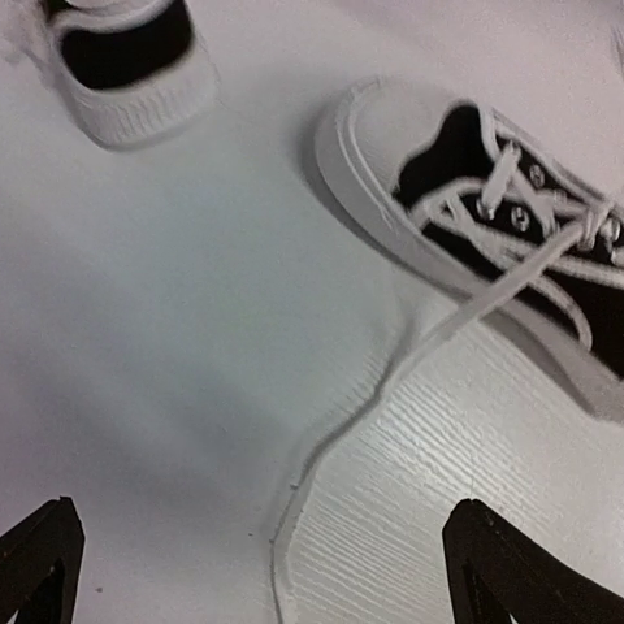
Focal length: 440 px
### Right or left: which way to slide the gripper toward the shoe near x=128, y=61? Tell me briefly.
Relative to the gripper, the shoe near x=128, y=61 is on the left.

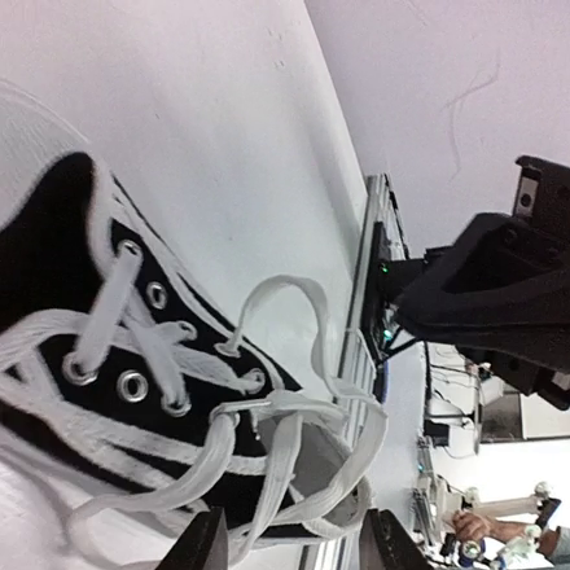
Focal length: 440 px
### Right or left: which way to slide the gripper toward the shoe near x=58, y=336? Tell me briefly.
Relative to the gripper, the shoe near x=58, y=336 is on the left.

